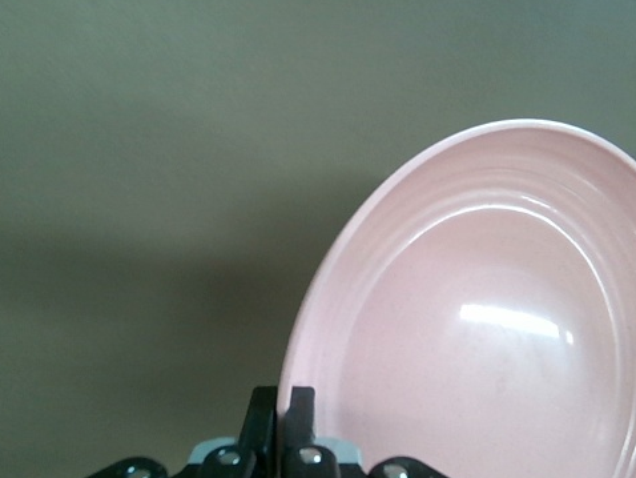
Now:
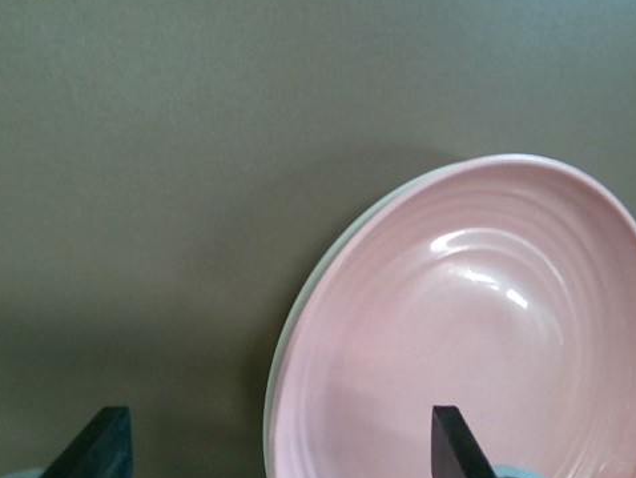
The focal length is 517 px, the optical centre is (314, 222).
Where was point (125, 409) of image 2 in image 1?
on the gripper
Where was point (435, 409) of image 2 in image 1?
on the gripper
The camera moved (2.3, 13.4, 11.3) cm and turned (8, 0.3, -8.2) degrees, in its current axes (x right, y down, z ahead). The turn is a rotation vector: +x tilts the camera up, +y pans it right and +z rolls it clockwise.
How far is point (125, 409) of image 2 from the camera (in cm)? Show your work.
Match in image 1: it moves with the camera, so can't triangulate
Depth by eye ≈ 14.8 cm
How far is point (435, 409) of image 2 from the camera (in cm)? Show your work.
Match in image 1: it moves with the camera, so can't triangulate
Depth by eye ≈ 14.5 cm
